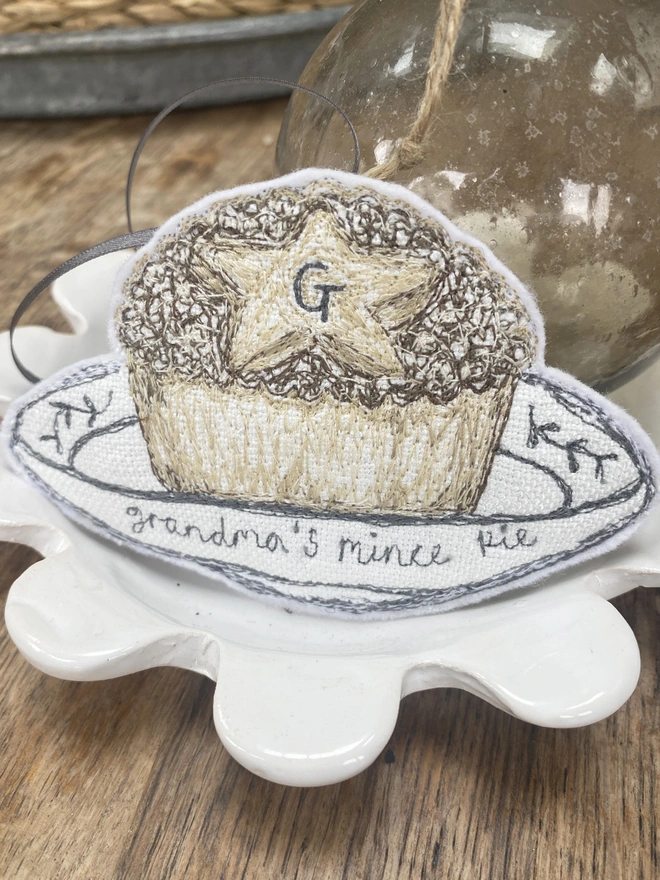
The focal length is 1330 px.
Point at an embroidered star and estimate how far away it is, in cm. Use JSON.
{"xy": [316, 298], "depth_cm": 22.2}
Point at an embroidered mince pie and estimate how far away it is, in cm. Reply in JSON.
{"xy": [323, 354], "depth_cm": 22.6}
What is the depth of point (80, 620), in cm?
22.3
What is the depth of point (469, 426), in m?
0.227
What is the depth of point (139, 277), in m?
0.228
